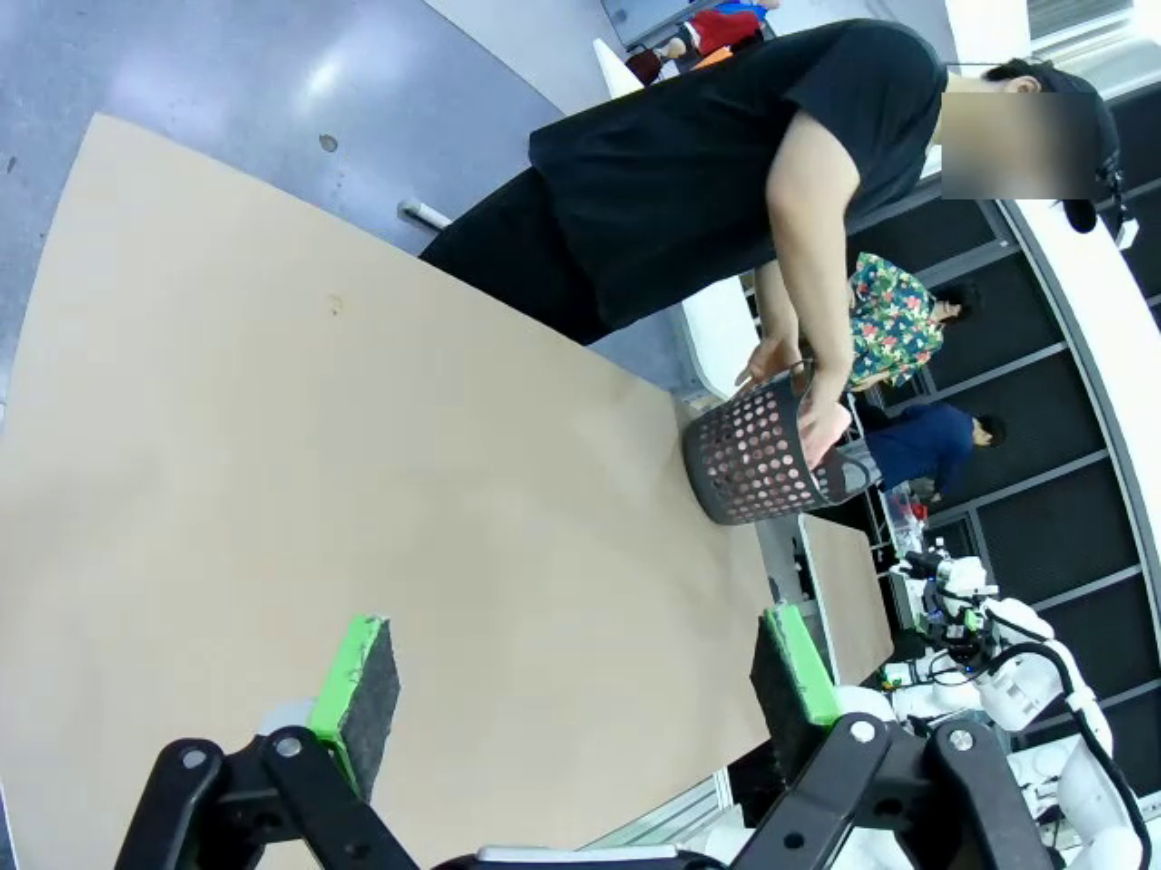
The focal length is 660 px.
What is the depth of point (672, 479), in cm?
98.8
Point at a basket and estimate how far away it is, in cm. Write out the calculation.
Pixel: (748, 470)
Edge pixels: (738, 397), (797, 512)
Apparent size = sqrt((797 - 738)**2 + (512 - 397)**2) = 129 px
True size ~ 20.4 cm
Distance from the camera = focal length * true size / apparent size = 660 * 20.4 / 129 = 104.4 cm
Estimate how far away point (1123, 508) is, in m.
2.74
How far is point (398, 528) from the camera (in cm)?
51.2
